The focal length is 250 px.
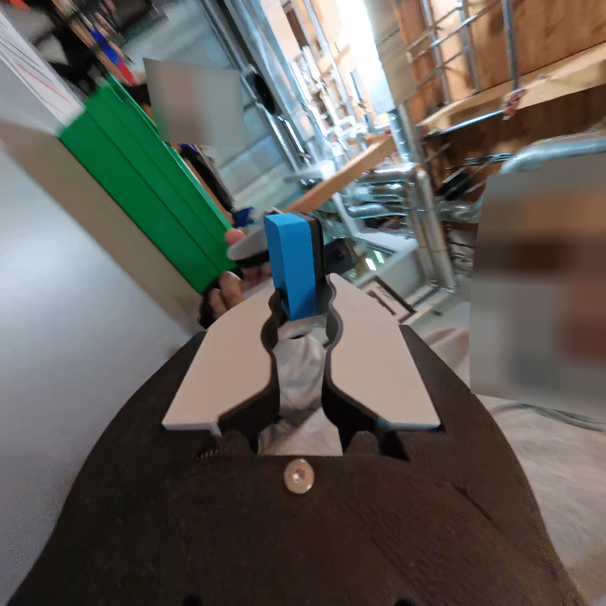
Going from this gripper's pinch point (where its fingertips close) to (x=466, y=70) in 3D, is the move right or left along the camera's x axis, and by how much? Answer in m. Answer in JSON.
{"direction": "right", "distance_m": 1.579}

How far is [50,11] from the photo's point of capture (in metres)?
1.986

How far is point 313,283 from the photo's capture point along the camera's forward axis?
0.129m

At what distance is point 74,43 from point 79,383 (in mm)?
4258

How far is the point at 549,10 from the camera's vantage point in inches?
70.24

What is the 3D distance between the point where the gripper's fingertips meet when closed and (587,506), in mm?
313

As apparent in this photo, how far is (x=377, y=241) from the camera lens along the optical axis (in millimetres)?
4108

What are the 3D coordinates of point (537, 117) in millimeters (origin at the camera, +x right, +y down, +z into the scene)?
(2040, -1614, 2216)

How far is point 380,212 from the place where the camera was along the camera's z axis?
377.9cm

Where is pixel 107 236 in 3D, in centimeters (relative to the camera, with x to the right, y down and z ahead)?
(-21.1, -7.2, 27.3)

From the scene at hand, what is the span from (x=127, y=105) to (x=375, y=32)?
2.758m

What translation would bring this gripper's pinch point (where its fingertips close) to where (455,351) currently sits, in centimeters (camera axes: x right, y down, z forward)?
(25.3, 8.9, 27.5)

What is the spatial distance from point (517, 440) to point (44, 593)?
371mm

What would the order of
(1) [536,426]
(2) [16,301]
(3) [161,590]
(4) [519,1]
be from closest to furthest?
(3) [161,590] < (2) [16,301] < (1) [536,426] < (4) [519,1]

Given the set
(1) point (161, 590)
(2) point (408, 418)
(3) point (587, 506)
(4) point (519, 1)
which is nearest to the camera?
(1) point (161, 590)

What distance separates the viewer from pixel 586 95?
188.4cm

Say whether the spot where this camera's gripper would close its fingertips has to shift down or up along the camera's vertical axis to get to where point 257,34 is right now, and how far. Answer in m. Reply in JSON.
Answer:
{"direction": "up", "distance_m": 4.299}

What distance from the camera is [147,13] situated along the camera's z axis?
101.5 centimetres

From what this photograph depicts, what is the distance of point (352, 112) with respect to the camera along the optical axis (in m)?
3.683

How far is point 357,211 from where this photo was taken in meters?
4.185

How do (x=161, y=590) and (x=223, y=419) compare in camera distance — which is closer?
(x=161, y=590)

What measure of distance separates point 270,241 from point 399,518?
4.58 inches

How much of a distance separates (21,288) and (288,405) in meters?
0.371

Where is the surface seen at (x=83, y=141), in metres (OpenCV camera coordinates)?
(-0.280, -0.205, 0.324)

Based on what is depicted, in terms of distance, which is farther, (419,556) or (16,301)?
(16,301)

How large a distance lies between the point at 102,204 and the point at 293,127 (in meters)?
5.711

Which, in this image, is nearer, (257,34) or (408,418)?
(408,418)
